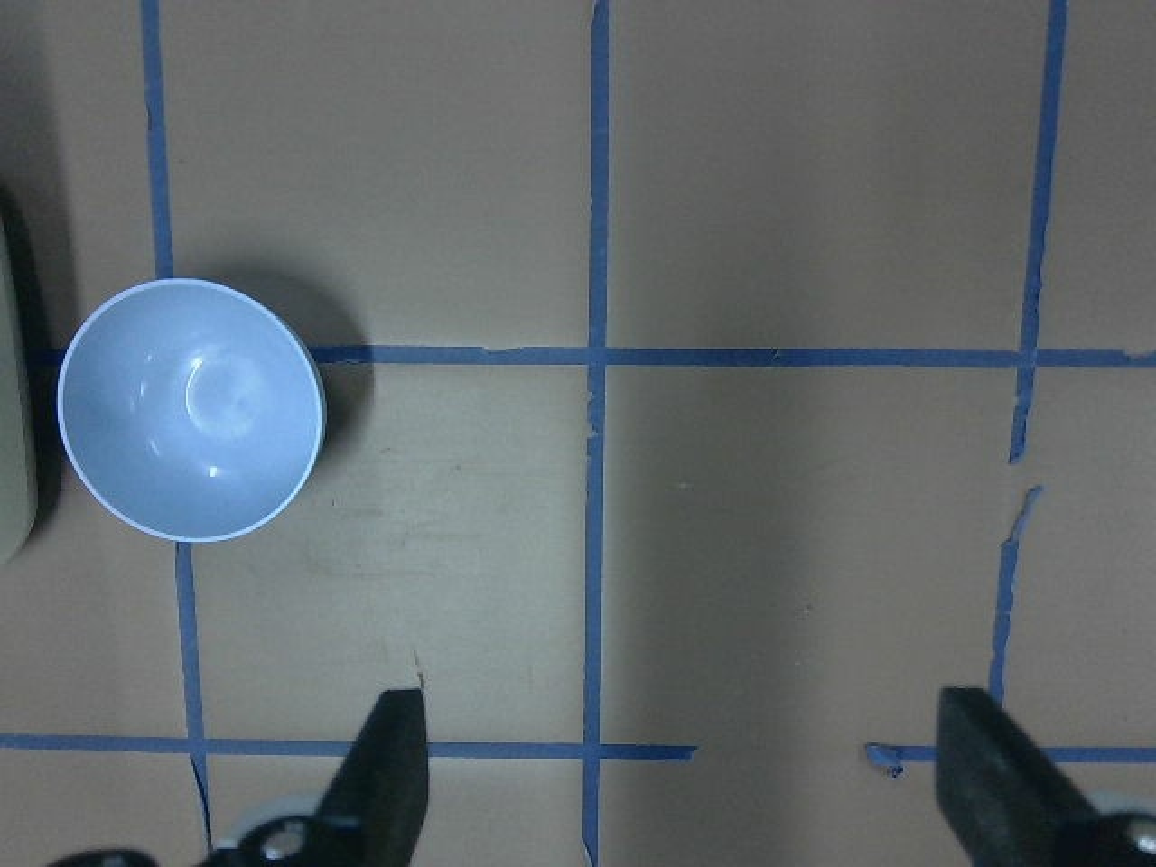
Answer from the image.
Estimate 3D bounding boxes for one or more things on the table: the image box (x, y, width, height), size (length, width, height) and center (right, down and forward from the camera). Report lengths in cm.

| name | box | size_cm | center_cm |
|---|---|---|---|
| light blue bowl | [58, 278, 267, 264] | [13.3, 12.3, 4.9] | [-20.5, -1.3, 45.8] |

